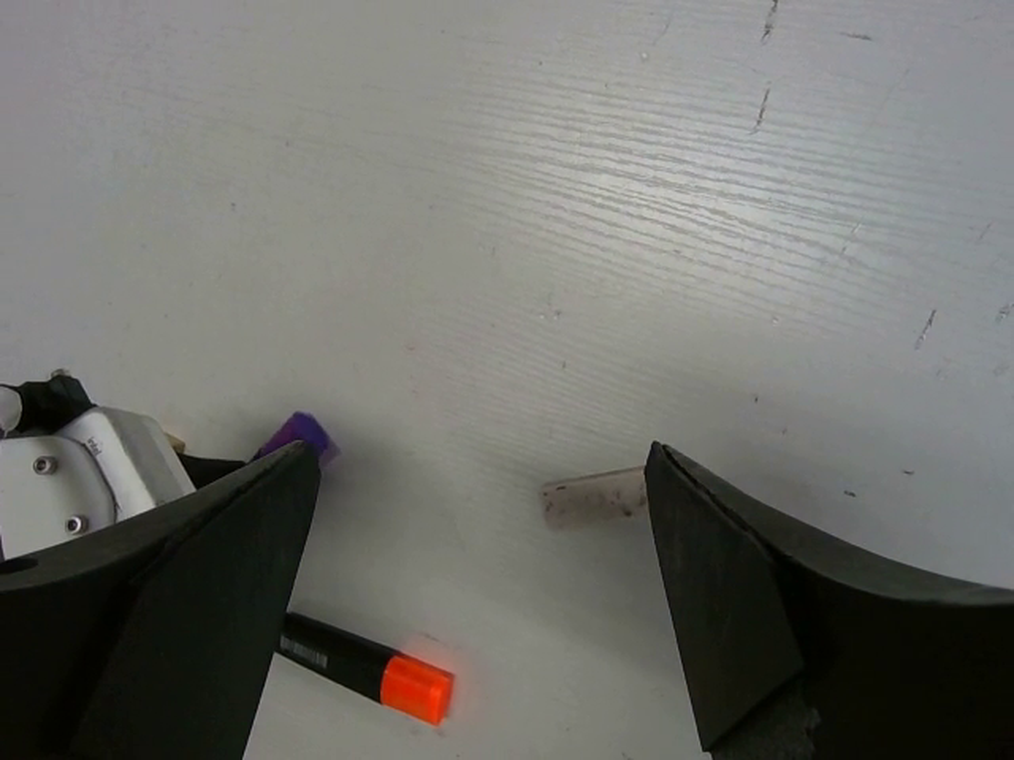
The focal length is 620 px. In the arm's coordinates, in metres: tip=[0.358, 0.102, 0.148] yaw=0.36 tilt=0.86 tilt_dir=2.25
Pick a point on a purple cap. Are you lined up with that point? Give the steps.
Purple cap: pixel (301, 426)
Spot straight below the gripper: (598, 403)
Gap right in the image: about -0.155 m
Gap up in the image: about -0.019 m
Image right, in the arm's axes = (cos(yaw), sin(yaw)) = (cos(0.36), sin(0.36)) = (0.936, 0.352)
Image up, in the arm's axes = (-sin(yaw), cos(yaw)) = (-0.352, 0.936)
Move = gap right * image right + gap up * image up = -0.155 * (0.936, 0.352) + (-0.019) * (-0.352, 0.936) = (-0.138, -0.072) m
Goal = tip + move = (0.358, 0.102) + (-0.138, -0.072) = (0.220, 0.030) m
Distance to move = sqrt((-0.138)^2 + (-0.072)^2) = 0.156 m
Lined up (within 0.02 m)? 0.156 >= 0.02, so no
